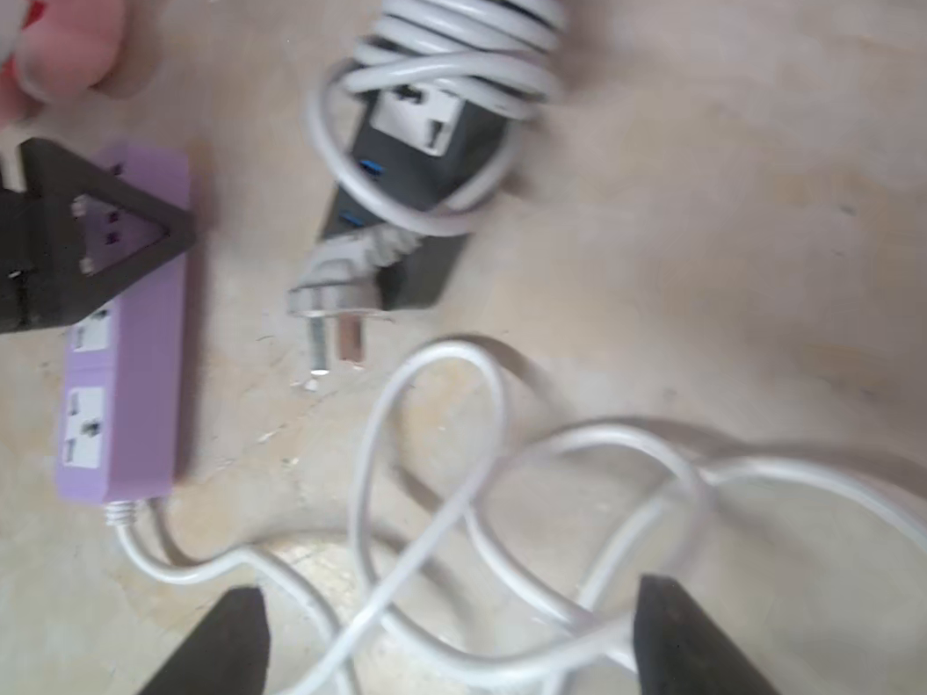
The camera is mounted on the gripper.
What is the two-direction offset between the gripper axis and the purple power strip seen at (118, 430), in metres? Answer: 0.15 metres left, then 0.08 metres down.
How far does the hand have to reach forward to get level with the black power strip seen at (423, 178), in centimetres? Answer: 16 centimetres.
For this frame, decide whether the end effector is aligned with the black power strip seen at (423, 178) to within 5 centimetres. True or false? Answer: True.
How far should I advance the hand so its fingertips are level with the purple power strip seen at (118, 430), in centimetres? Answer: 15 centimetres.
